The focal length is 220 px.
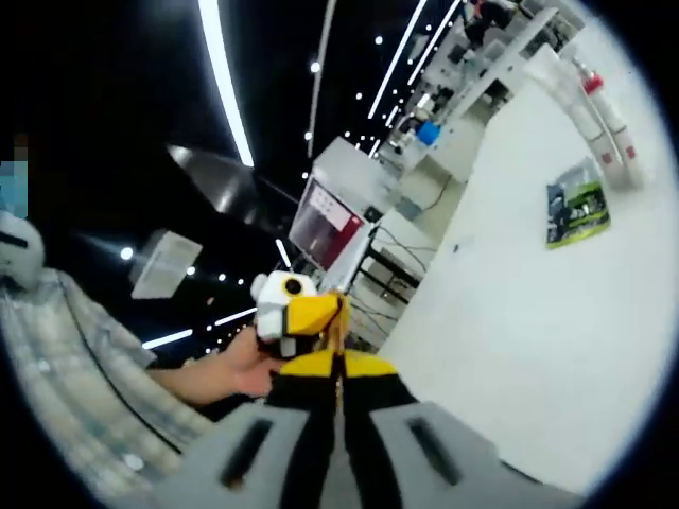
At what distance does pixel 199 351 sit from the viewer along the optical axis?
4.582m

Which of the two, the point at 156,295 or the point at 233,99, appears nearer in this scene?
the point at 233,99

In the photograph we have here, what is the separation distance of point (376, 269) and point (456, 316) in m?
1.780

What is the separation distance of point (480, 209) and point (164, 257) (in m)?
2.925

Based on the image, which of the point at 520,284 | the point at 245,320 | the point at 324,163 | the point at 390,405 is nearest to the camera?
the point at 390,405

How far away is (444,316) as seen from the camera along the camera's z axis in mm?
365

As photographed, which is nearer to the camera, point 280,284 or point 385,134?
point 280,284

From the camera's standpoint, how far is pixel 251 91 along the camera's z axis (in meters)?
2.089

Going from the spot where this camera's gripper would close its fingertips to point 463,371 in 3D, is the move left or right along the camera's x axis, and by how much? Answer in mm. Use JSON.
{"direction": "right", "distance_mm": 154}

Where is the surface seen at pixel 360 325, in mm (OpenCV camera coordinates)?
(170, 605, 1786)

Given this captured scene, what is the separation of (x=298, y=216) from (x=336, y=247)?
0.186 metres

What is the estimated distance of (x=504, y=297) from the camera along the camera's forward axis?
0.249 meters

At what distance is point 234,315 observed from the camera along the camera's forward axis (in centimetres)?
549.3

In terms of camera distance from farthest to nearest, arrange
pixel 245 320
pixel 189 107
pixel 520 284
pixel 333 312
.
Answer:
pixel 245 320, pixel 189 107, pixel 520 284, pixel 333 312

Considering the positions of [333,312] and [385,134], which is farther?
[385,134]

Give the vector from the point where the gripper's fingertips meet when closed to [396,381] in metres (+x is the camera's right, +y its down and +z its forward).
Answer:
(0.011, -0.005, -0.053)

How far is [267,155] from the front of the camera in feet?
11.445

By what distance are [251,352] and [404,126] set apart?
5480mm

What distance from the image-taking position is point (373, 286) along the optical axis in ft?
6.436

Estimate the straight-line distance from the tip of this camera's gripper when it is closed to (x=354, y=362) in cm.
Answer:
3.8

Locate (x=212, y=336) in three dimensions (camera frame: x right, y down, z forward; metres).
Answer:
(-3.369, 2.231, 4.899)

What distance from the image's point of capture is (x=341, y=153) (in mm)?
4741

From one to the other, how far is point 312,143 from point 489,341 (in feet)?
16.229

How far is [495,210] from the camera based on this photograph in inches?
15.61

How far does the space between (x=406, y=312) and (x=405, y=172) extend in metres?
3.394

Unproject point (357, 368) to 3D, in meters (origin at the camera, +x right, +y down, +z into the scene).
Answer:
(0.007, 0.049, 0.086)

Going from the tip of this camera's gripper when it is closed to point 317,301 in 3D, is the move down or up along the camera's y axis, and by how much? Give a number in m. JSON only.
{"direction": "up", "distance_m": 0.023}
